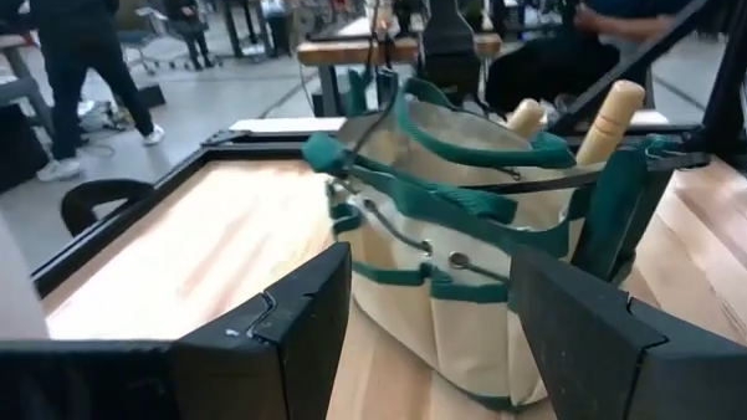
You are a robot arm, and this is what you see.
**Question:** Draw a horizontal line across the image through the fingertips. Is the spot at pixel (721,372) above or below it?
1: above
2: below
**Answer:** 2

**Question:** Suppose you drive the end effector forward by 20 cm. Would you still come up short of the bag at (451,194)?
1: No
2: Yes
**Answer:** 1

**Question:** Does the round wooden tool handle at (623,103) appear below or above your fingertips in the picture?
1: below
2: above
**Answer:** 2

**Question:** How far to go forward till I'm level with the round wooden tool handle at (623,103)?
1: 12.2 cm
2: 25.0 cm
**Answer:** 1

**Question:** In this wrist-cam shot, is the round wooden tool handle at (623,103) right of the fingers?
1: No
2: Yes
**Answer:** 2

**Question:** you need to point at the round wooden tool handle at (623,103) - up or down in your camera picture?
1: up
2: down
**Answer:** 1

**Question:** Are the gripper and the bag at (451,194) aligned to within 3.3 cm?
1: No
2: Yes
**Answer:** 2

